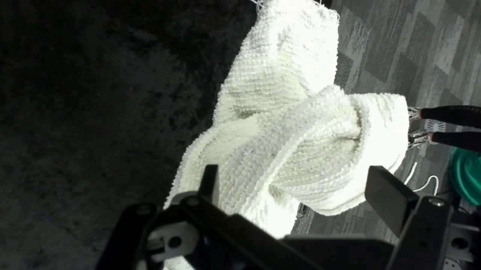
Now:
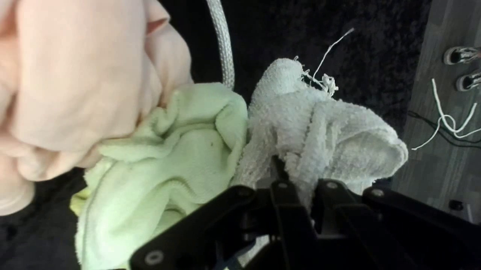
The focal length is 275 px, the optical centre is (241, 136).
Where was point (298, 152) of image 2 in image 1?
moved
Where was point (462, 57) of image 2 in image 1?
hidden
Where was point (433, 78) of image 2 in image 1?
hidden
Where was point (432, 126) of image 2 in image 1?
hidden
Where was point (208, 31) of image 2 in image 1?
out of view
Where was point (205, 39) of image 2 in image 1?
out of view
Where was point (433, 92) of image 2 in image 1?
hidden
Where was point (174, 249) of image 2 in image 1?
on the gripper
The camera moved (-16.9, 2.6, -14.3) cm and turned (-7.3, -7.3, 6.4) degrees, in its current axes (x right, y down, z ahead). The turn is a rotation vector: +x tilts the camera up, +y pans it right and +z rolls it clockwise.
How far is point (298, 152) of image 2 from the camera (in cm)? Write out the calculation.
In image 1: it moved, so can't triangulate
Estimated depth: about 15.0 cm
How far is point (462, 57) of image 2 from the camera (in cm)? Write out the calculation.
In image 1: hidden, so can't triangulate
Estimated depth: about 172.2 cm
